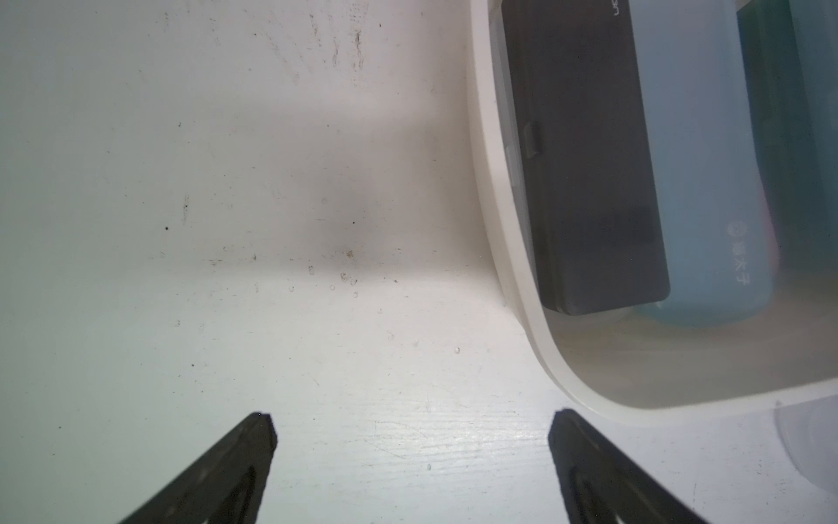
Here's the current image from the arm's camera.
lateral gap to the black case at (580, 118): 10 centimeters right
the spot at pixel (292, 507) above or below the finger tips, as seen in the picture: below
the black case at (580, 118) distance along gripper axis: 13 centimeters
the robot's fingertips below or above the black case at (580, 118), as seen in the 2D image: below
